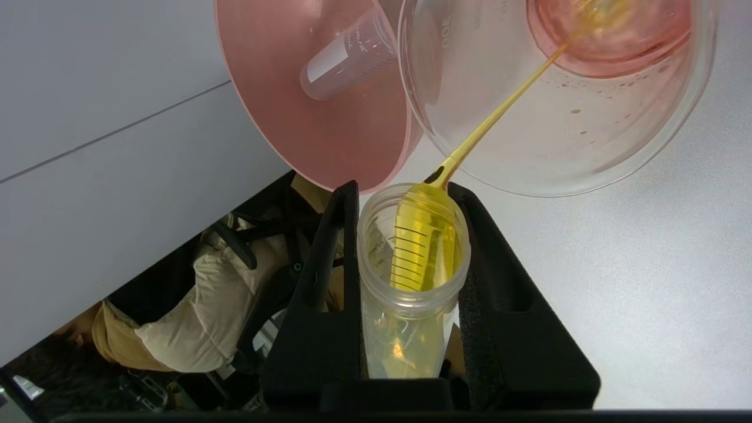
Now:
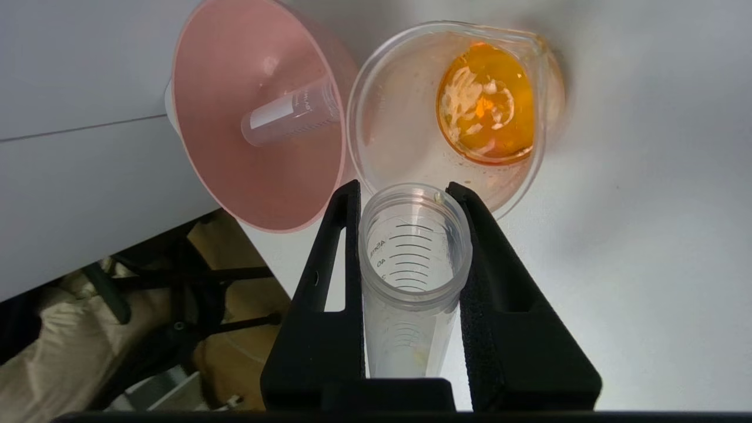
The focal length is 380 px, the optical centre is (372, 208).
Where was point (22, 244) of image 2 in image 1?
[154, 217]
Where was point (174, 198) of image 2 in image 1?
[268, 154]
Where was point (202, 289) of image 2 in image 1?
[313, 231]
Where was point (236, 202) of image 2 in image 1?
[310, 166]
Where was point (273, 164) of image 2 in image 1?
[343, 116]
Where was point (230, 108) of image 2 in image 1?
[286, 62]
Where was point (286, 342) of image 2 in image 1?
on the gripper
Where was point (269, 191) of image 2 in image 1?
[343, 147]
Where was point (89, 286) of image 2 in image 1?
[221, 239]
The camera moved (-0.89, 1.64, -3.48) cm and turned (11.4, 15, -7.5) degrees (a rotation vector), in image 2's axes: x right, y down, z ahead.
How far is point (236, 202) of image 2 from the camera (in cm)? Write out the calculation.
In image 1: (310, 166)
Lens distortion: small
With the camera's turn undone = (310, 166) rotated by (-11.4, -15, 7.5) degrees = (203, 227)
Parallax in x = 203 - 236 = -33 px
Pixels from centre = 203 - 372 = -169 px
Depth = (focal length * move right - pixels from centre * move ahead) / parallax = (380 * (-0.89) - (-169) * (-3.48)) / (-33) = (-338.2 - 588.12) / (-33) = -926.32 / (-33) = 28.1 cm
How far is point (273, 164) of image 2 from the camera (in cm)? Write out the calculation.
In image 1: (343, 116)
Lens distortion: small
With the camera's turn undone = (343, 116) rotated by (-11.4, -15, 7.5) degrees = (249, 181)
Parallax in x = 249 - 273 = -24 px
Pixels from centre = 249 - 372 = -123 px
Depth = (focal length * move right - pixels from centre * move ahead) / parallax = (380 * (-0.89) - (-123) * (-3.48)) / (-24) = (-338.2 - 428.04) / (-24) = -766.24 / (-24) = 31.9 cm
